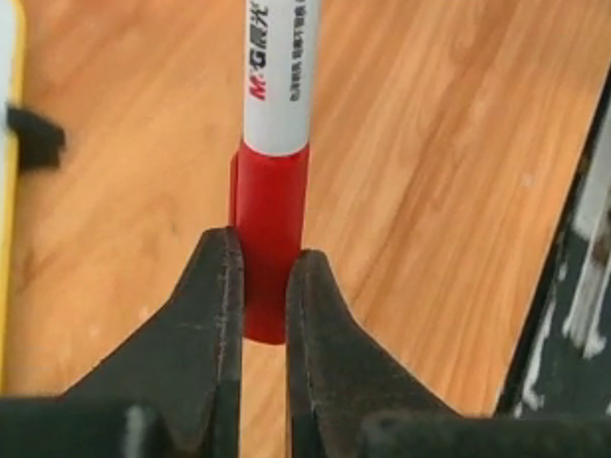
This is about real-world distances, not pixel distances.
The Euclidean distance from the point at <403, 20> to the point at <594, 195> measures 0.145 metres.
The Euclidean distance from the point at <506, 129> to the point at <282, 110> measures 0.323 metres.
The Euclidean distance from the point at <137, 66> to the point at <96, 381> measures 0.382 metres.
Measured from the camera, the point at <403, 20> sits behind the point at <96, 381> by 0.386 metres.
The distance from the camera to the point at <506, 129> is 0.426 metres.
